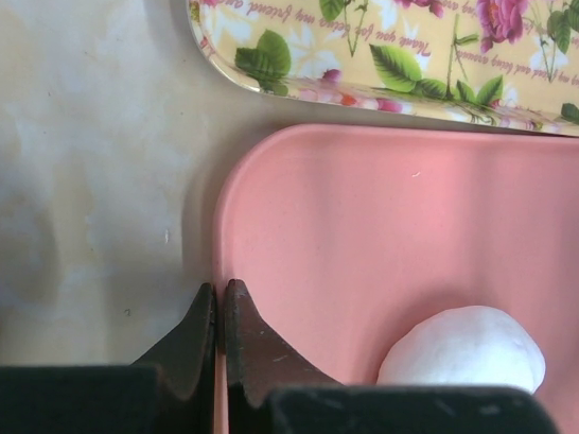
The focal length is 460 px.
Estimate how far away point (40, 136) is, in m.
0.13
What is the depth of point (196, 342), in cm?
9.5
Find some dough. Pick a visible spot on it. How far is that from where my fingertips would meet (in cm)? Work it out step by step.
Where the fingertips would meet: pixel (223, 292), depth: about 14.9 cm
Dough: pixel (468, 346), depth: about 16.1 cm
Forward = object depth - fingertip depth = 16.1 - 14.9 = 1.2 cm
Right of the fingertips: about 8.7 cm
Down from the fingertips: about 2.1 cm
Distance = sqrt(forward^2 + right^2 + down^2) = sqrt(1.2^2 + 8.7^2 + 2.1^2) = 9.0 cm
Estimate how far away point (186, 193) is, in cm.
14.7
